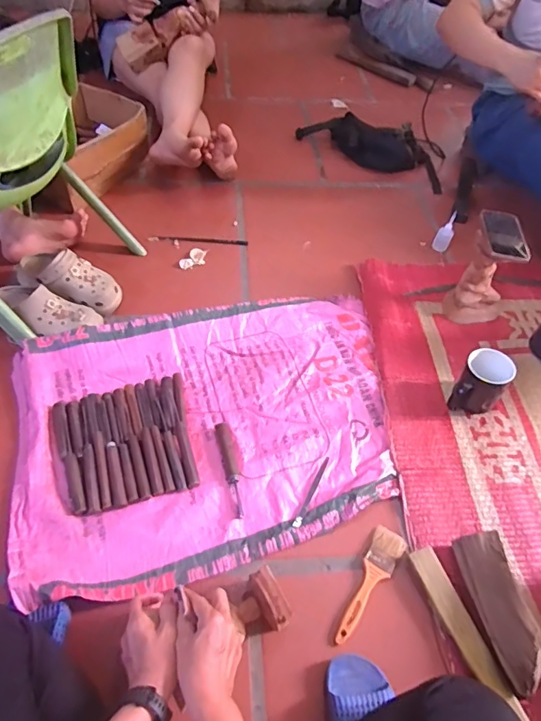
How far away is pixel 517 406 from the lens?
0.93m

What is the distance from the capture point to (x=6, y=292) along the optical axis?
0.96m

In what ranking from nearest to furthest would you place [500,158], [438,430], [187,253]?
1. [438,430]
2. [187,253]
3. [500,158]

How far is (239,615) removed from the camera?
2.103 feet

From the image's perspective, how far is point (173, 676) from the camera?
1.732 feet

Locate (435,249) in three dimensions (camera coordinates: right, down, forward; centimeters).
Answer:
(41.0, -27.8, 122.6)

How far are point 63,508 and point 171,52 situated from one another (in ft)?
4.55

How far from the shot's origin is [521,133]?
123.9cm

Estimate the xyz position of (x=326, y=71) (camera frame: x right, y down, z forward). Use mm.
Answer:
(207, -1096, 1849)

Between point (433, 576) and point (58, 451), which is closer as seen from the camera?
point (433, 576)

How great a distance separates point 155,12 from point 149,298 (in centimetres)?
97.4

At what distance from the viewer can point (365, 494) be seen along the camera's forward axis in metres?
0.78

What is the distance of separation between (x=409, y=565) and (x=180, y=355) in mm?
536

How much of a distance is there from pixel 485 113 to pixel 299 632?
136.7 centimetres

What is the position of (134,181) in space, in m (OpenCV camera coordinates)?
(-0.378, -0.491, 1.320)

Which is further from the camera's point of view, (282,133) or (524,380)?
(282,133)

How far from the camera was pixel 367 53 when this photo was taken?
75.11 inches

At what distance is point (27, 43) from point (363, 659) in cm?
98.9

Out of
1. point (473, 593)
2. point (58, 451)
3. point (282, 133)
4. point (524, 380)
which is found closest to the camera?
point (473, 593)

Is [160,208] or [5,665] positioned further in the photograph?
[160,208]

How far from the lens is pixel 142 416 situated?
839 mm

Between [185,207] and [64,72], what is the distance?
1.519 ft

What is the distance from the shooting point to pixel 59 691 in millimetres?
525
